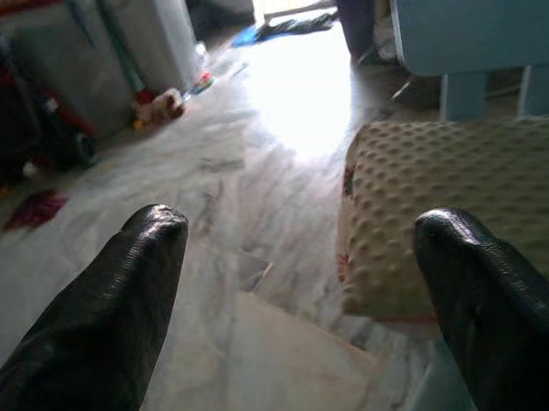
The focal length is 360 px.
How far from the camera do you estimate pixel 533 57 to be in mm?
408

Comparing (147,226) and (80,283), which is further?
(147,226)

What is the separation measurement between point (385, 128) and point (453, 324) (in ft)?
1.338

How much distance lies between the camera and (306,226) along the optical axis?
0.954 meters

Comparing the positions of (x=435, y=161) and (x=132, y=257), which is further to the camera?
(x=435, y=161)

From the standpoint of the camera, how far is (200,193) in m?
1.178

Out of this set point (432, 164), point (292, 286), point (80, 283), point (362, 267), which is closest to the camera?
point (80, 283)

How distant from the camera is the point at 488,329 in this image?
68 millimetres

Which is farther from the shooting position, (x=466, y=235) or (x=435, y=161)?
(x=435, y=161)

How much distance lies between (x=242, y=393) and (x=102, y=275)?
709 mm

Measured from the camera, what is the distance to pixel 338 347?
0.705 meters

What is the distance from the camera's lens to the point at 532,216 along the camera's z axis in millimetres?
296

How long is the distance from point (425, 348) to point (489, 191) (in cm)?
43.8

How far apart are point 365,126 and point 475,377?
0.434 m

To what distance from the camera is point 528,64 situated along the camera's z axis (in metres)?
0.413

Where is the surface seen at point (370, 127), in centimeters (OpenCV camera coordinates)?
(12.6, -10.2, 46.4)

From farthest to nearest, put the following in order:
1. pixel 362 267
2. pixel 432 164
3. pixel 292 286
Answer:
1. pixel 292 286
2. pixel 432 164
3. pixel 362 267

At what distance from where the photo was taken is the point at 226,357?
74.3 cm

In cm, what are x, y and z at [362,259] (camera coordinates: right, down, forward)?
(7.8, 4.7, 31.3)

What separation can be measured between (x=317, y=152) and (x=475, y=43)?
0.794 m

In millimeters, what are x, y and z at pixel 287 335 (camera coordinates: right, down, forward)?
(28, 274, 748)

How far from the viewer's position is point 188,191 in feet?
3.947

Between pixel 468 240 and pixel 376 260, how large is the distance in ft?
0.777
